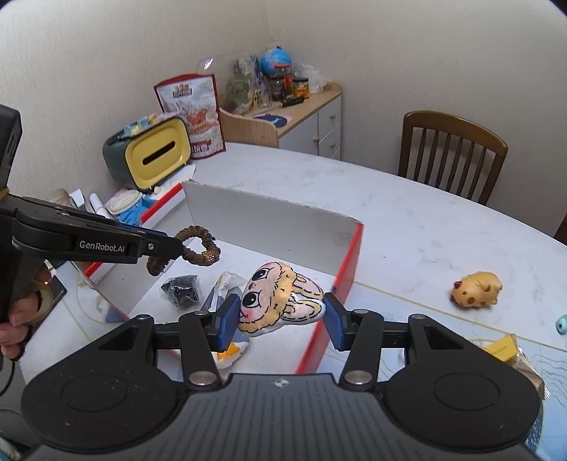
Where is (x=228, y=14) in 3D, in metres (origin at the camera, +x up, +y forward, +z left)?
(0.833, 0.718, 0.199)

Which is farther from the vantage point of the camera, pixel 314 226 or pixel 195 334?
pixel 314 226

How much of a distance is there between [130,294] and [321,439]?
14.78 inches

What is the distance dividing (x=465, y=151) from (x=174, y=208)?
3.481 feet

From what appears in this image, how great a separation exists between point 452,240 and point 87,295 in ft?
2.099

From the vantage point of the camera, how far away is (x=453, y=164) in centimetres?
89.6

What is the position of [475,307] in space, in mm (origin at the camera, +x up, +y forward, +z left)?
(-102, 295, -277)

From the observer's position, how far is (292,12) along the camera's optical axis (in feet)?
2.777

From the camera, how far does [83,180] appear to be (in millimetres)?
534

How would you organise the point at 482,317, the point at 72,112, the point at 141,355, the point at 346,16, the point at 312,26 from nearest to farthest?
the point at 141,355 < the point at 482,317 < the point at 72,112 < the point at 346,16 < the point at 312,26

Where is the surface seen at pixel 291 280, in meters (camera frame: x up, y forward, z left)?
(-0.023, 0.137, -0.005)

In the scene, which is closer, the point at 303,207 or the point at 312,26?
the point at 303,207

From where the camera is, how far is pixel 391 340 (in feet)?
0.274

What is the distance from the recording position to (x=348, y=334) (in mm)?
92

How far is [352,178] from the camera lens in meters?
0.537

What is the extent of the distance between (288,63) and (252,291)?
3.645 feet

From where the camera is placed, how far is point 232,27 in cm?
76.5

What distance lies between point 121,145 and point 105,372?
564 millimetres

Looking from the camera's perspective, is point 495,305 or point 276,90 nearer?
point 495,305

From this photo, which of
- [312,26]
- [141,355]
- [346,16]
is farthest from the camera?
[312,26]

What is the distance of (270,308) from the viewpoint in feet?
0.420

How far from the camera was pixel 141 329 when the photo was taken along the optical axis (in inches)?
2.98

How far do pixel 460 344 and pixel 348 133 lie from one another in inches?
48.60
